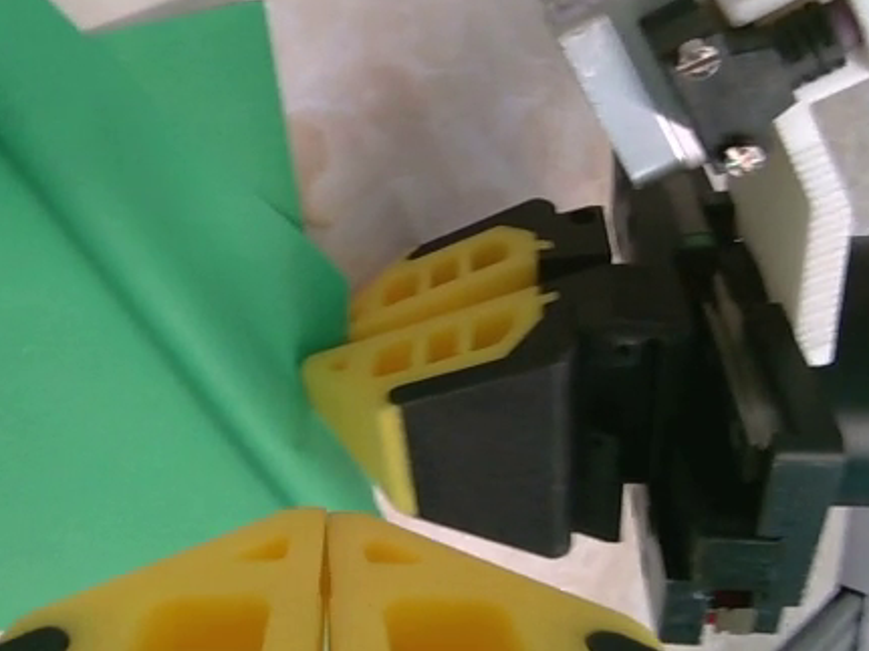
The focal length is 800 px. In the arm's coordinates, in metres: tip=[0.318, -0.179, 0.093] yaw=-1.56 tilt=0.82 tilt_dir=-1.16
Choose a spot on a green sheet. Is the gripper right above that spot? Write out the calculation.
Green sheet: pixel (81, 291)
Going straight down, the gripper lands at: (32, 390)
Error right in the image ≈ 0.010 m
Error up in the image ≈ 0.017 m
Image right, in the arm's axes = (cos(yaw), sin(yaw)) = (cos(-1.56), sin(-1.56)) = (0.011, -1.000)
Image up, in the arm's axes = (-sin(yaw), cos(yaw)) = (1.000, 0.011)
Move = error right × image right + error up × image up = 0.010 × (0.011, -1.000) + 0.017 × (1.000, 0.011) = (0.017, -0.010) m
New position = tip + move = (0.318, -0.179) + (0.017, -0.010) = (0.335, -0.189) m
Length of the move = √(0.017² + (-0.010)²) = 0.01972 m
Lined up (within 0.02 m)? 0.01972 < 0.02, so yes
